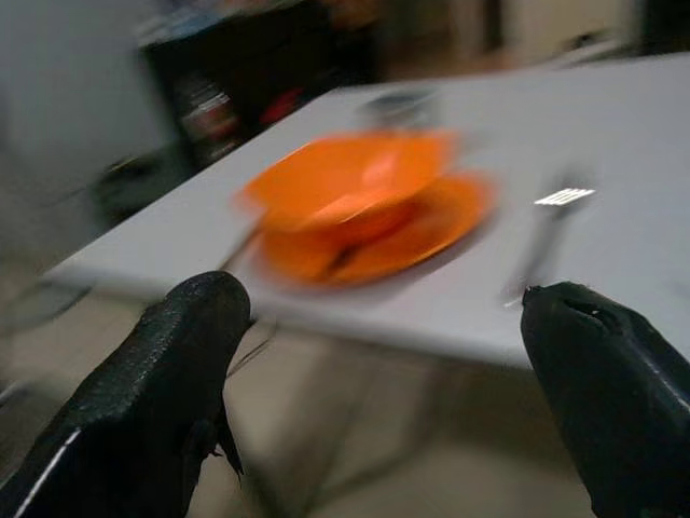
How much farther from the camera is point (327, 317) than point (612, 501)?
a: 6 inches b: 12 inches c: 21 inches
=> b
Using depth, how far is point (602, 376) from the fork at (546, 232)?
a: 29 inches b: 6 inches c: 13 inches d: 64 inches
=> c
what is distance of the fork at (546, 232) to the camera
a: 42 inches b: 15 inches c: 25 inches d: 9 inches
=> b
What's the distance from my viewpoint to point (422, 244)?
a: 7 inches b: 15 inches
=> b
